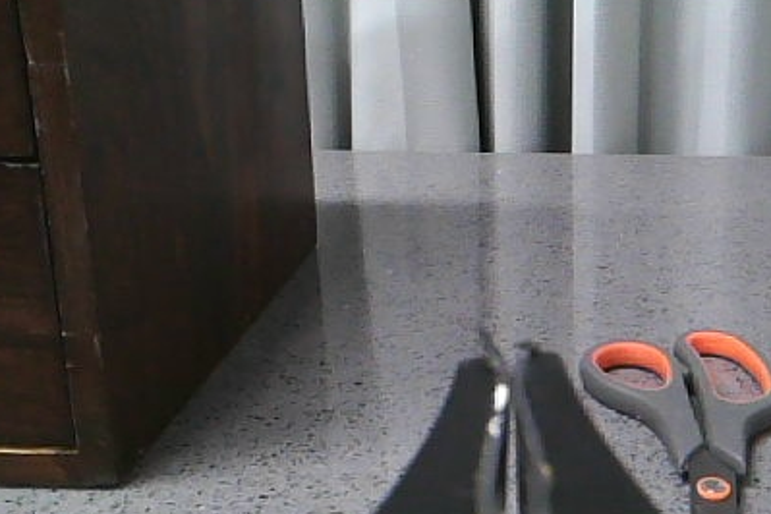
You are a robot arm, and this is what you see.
**Question:** To push the scissors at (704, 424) off the farther of the photo's left and right edges, which side of it do I poke, left or right?
**Answer:** Right.

**Question:** Facing the same way as the lens, would the scissors be off to your right or left?
**Answer:** Right.

